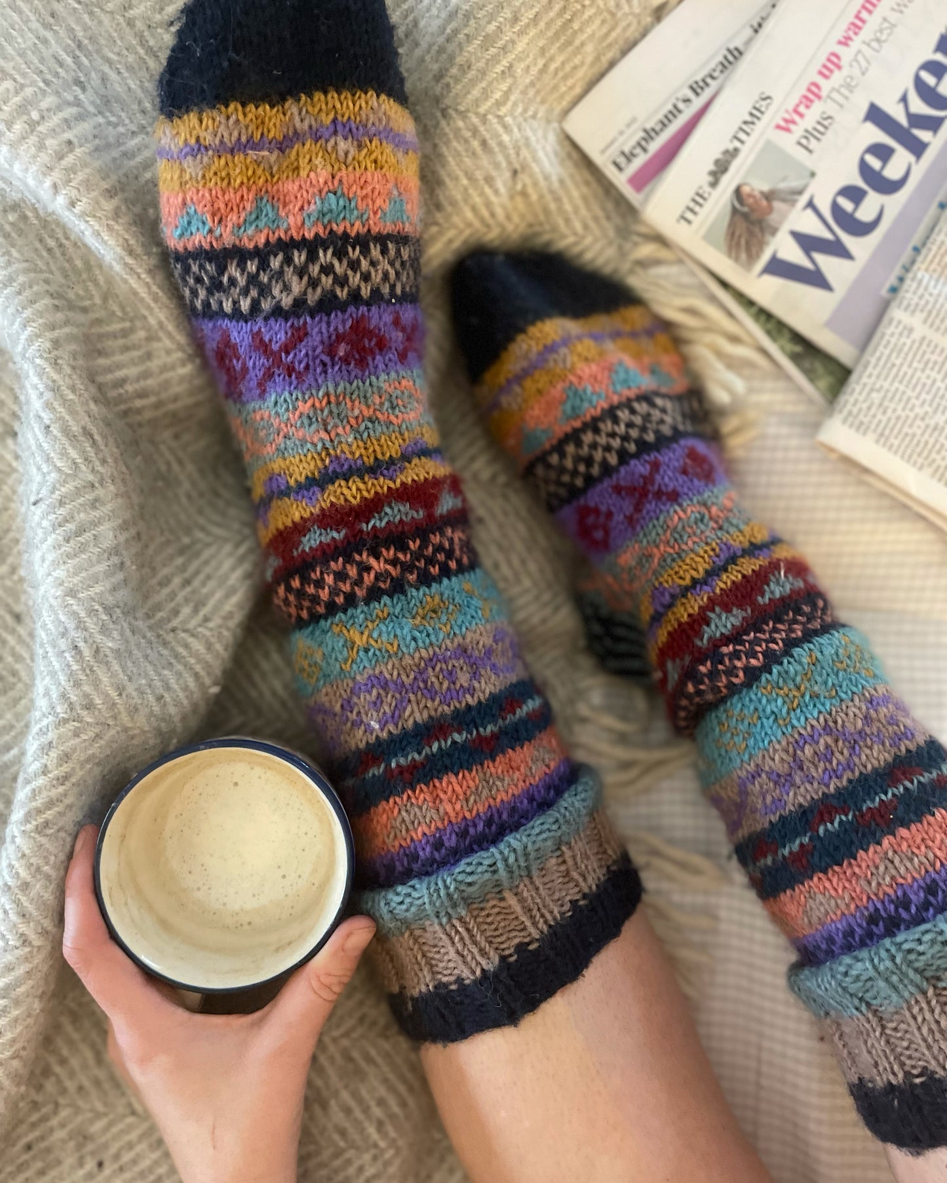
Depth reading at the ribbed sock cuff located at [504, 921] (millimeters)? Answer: ~420 millimetres.
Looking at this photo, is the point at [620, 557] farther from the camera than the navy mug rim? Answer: Yep.
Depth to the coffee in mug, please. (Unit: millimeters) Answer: ~438 millimetres.
